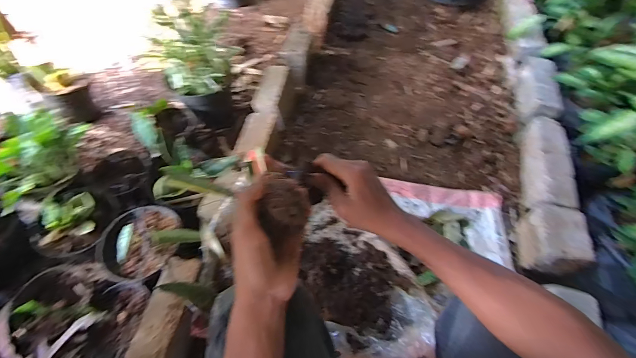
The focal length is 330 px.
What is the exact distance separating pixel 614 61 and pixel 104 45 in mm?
1865

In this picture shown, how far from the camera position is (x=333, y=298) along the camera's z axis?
0.784 metres

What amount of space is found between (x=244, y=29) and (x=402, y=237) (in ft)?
4.450

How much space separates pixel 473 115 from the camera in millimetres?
1191

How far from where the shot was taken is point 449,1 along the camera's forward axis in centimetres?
162.9

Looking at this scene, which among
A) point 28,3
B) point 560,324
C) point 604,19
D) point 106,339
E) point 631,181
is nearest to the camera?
point 560,324

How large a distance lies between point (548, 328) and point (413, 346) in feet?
1.345

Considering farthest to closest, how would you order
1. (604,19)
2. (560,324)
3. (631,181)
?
(604,19), (631,181), (560,324)

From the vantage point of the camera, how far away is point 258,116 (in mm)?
976

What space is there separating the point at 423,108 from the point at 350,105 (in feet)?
0.894

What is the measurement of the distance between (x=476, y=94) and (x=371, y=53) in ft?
1.515

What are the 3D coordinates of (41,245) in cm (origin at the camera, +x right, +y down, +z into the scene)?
(-64.7, 15.5, 76.5)

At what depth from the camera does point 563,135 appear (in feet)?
3.110

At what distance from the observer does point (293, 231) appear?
335 mm

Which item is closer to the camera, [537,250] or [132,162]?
[537,250]

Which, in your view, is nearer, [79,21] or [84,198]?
[84,198]

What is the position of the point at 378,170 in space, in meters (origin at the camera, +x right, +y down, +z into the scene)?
(0.199, -0.029, 1.070)

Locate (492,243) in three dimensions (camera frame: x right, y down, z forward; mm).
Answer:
(475, 177, 892)

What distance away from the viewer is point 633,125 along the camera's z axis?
2.431 ft

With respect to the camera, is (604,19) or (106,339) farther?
(604,19)

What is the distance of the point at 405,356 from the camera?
26.73 inches

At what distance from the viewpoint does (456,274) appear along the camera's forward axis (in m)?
0.367

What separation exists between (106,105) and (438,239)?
1253 millimetres
